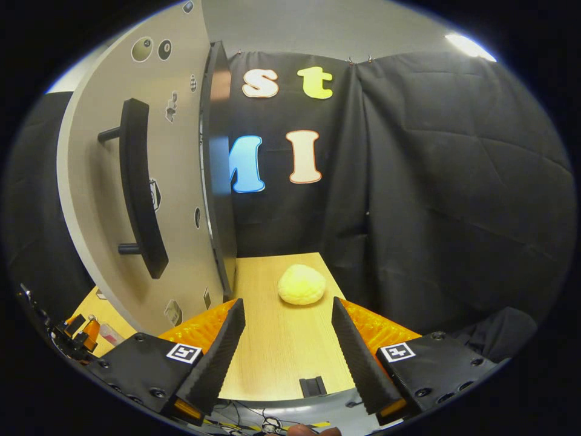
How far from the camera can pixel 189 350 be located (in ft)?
0.195

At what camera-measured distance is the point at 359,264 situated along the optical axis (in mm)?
974

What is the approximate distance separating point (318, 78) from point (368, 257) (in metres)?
1.152

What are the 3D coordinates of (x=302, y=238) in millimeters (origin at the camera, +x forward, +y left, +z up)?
(1015, -63, -121)

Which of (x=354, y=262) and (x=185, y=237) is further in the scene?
(x=354, y=262)

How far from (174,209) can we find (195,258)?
12.3 cm

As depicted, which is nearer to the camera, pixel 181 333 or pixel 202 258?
pixel 181 333

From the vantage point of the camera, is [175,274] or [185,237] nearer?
[175,274]

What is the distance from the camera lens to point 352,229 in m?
0.979

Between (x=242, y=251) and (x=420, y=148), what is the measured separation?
3.277 feet

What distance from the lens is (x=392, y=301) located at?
0.776m

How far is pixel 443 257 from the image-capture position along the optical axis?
59.3 centimetres

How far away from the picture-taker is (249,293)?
2.168ft

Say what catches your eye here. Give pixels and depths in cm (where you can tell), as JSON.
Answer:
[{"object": "table", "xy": [273, 339], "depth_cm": 45.3}, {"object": "black bar handle", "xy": [141, 188]}]

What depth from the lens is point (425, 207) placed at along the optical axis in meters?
0.656

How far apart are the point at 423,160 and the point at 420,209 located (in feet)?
0.759

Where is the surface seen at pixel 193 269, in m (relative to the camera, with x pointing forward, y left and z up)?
(0.303, 0.171, -0.103)

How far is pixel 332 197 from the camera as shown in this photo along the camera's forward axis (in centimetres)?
96.5
